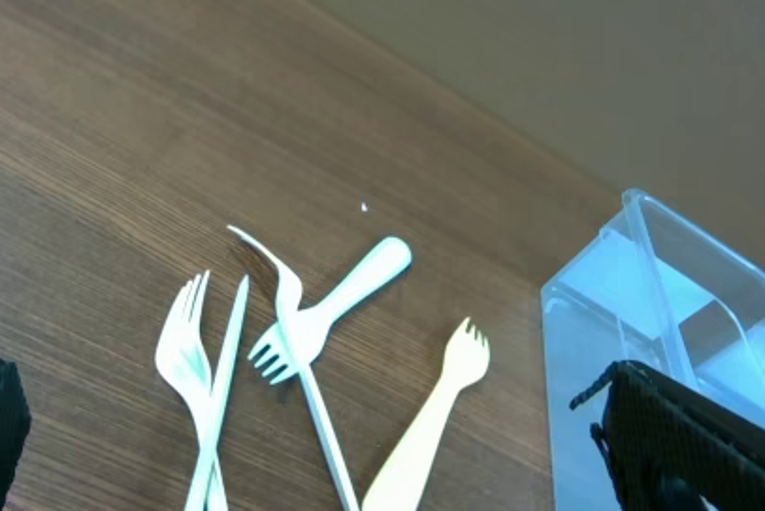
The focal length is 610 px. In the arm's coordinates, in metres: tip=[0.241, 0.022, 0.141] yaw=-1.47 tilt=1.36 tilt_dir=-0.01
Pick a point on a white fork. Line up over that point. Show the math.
White fork: at (415, 462)
Where the gripper would land: below the image
Offset right in the image ≈ 0.140 m
Offset up in the image ≈ 0.084 m
Image right, in the arm's axes = (cos(yaw), sin(yaw)) = (cos(-1.47), sin(-1.47)) = (0.101, -0.995)
Image up, in the arm's axes = (-sin(yaw), cos(yaw)) = (0.995, 0.101)
Move = offset right × image right + offset up × image up = 0.140 × (0.101, -0.995) + 0.084 × (0.995, 0.101) = (0.098, -0.131) m
Target = tip + move = (0.241, 0.022) + (0.098, -0.131) = (0.339, -0.109) m
Length of the move = √(0.098² + (-0.131)²) = 0.164 m
Lined up already (within 0.02 m)? 0.164 ≥ 0.02, so no
